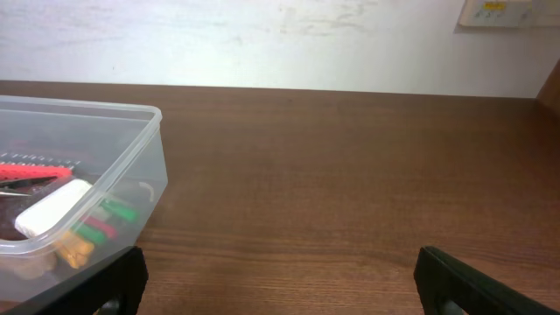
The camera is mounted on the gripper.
Work out how far the gripper fingertips are from the container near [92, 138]. Use a full sentence.
The gap from the gripper tips to the container is around 331 mm.
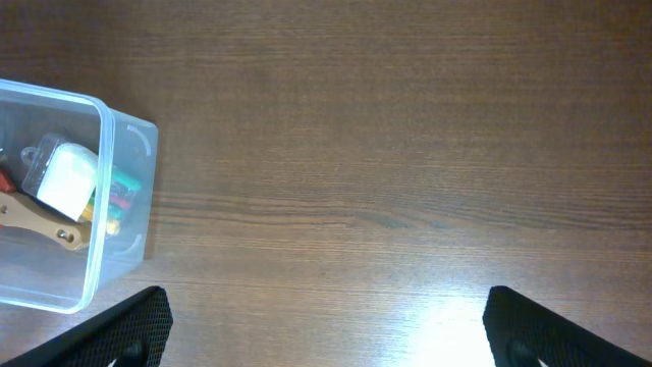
Work out how far the gripper fingertips are from the container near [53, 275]. Use a full sentence.
The gap from the gripper tips to the container is around 432 mm.
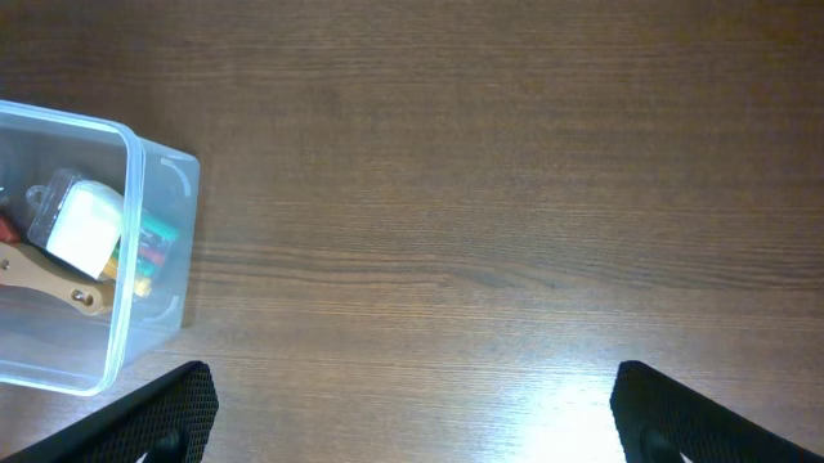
Work out how far the gripper fingertips are from the container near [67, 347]. Use a full sentence.
The gap from the gripper tips to the container is around 431 mm.
